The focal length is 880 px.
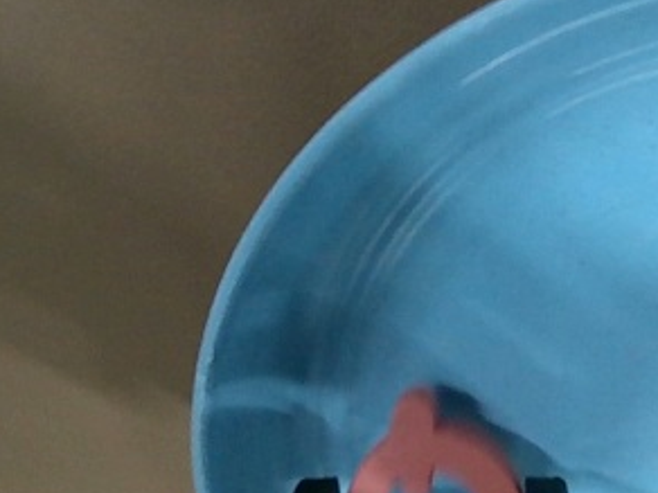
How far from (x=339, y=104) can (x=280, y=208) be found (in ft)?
0.074

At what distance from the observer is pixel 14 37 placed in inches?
6.21

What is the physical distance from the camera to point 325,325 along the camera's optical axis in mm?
152

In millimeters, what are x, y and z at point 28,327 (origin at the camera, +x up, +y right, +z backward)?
(-16, -58, -187)

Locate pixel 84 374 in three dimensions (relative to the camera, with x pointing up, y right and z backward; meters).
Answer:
(-0.026, -0.048, -0.188)

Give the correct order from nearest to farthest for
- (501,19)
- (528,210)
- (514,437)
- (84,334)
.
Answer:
(501,19), (528,210), (514,437), (84,334)

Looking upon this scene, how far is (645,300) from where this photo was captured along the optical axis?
0.136m

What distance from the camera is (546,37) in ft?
0.370

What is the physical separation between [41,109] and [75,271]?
3.2cm

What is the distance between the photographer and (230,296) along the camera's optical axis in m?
0.141

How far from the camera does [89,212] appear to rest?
0.556 feet

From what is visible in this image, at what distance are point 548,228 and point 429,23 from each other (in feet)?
0.122

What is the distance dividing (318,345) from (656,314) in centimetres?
5.8

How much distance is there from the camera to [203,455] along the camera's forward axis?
0.511 ft

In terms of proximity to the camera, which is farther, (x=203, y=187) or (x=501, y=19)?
(x=203, y=187)

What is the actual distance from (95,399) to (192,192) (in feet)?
0.182

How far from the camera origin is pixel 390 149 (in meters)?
0.129

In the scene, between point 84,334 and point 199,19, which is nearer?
point 199,19

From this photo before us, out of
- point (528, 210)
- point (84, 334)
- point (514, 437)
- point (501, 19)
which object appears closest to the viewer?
point (501, 19)

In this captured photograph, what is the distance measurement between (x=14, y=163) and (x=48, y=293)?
1.06 inches

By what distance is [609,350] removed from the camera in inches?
5.58

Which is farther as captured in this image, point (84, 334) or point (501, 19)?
point (84, 334)

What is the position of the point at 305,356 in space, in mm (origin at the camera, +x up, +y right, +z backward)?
(-19, -4, -155)
